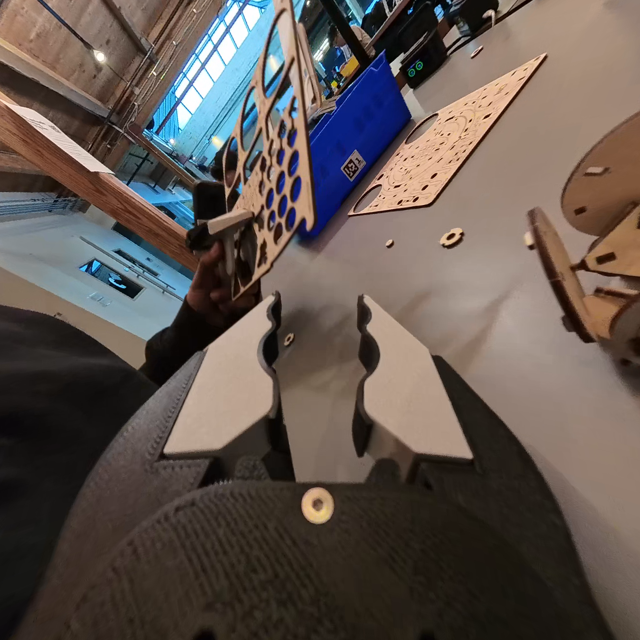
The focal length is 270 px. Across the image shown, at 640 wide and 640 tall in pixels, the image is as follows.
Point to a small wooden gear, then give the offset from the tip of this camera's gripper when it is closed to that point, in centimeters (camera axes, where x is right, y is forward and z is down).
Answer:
(288, 339), offset (-3.8, 17.3, 3.8)

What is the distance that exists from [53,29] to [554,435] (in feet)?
18.352

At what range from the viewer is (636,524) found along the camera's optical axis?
80 millimetres

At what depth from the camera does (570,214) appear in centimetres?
11.1

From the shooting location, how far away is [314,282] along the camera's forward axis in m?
0.369

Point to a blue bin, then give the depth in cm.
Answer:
(353, 149), 44.8 cm

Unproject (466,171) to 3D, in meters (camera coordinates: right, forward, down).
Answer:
(0.137, 0.251, -0.139)

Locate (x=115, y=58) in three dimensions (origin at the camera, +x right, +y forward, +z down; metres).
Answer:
(-3.242, 4.256, -4.140)

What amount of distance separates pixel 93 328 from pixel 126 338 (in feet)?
1.279

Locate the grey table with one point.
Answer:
(433, 346)

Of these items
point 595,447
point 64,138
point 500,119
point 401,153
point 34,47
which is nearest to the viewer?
point 595,447

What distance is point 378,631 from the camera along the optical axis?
0.037 metres

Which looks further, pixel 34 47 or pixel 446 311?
pixel 34 47

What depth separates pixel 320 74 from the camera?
195.40 inches

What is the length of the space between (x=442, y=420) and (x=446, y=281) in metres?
0.145

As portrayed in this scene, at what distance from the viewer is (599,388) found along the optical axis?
103 millimetres

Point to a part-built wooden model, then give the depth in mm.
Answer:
[595,249], 101 mm

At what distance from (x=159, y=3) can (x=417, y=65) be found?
21.302 feet

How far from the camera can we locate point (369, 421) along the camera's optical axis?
0.071m

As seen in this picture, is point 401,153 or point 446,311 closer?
point 446,311

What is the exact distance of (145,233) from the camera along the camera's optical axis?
1.671 metres
